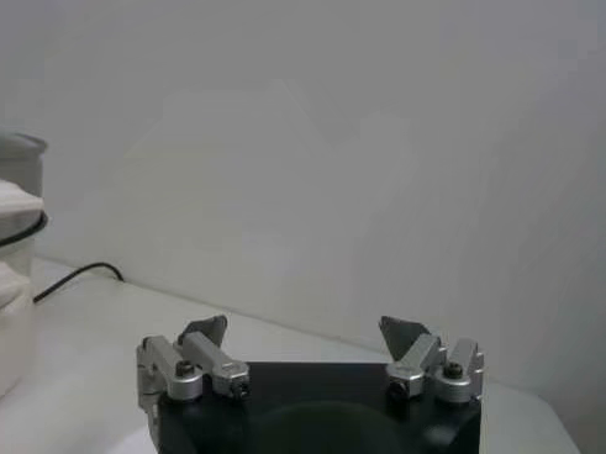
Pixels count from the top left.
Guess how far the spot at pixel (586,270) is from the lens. 48.3 centimeters
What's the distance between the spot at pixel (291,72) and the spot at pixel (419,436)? 48.5 centimeters
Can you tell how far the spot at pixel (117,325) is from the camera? 50.0 centimeters
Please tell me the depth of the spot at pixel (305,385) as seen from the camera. 15.0 centimeters
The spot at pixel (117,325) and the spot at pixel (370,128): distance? 40.5 centimeters
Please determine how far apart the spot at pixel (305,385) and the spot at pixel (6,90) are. 75.4 centimeters
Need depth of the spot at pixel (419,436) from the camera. 12.5 centimeters
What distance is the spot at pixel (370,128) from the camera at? 51.4 centimeters
